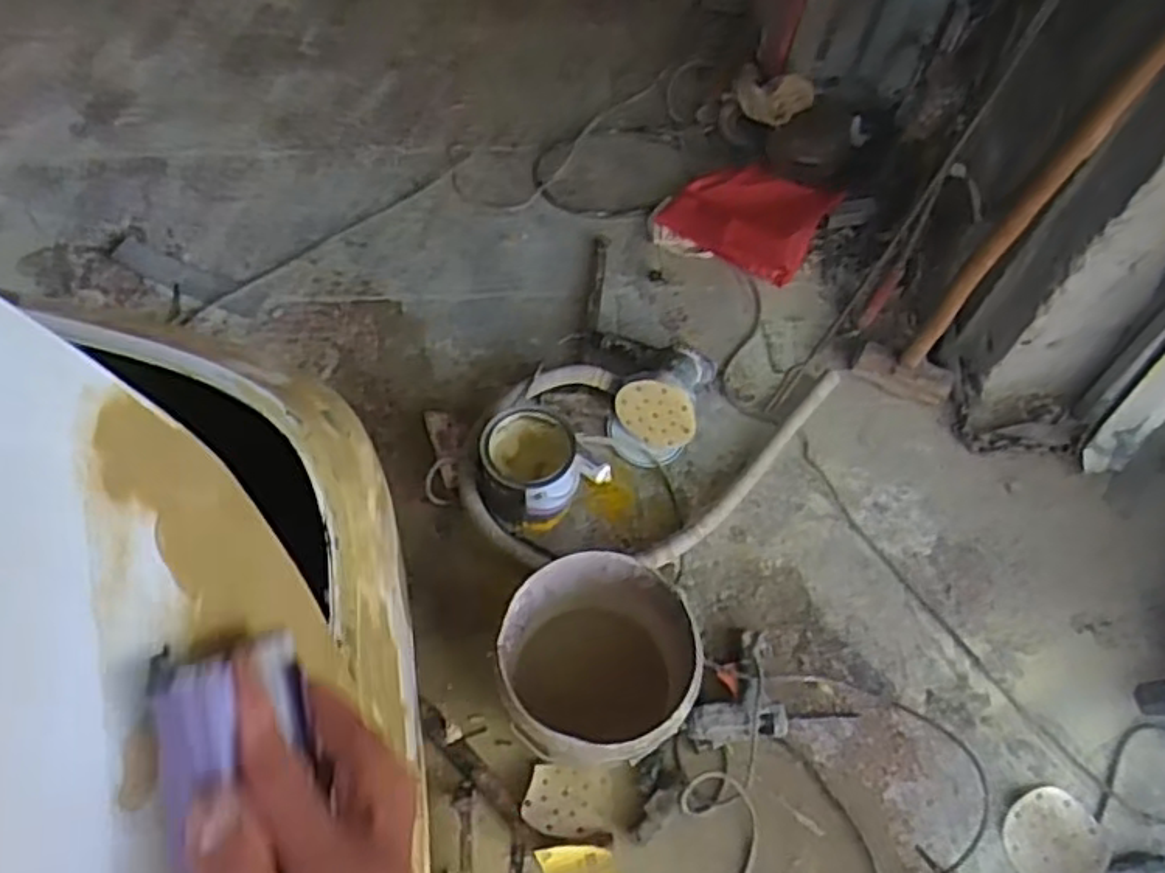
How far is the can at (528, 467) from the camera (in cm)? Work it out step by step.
Endpoints: (528, 406), (528, 524)
Physical span ≈ 19.3 cm
Span in the image = 524 - 406 = 118 px
Focal length ≈ 880 px
Depth = focal length × physical span / span in the image = 880 × 19.3 / 118 = 143.9 cm
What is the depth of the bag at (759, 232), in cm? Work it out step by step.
Endpoints: (664, 203), (799, 269)
Physical span ≈ 31.0 cm
Span in the image = √((799 - 664)² + (269 - 203)²) = 150 px
Depth = focal length × physical span / span in the image = 880 × 31.0 / 150 = 181.9 cm
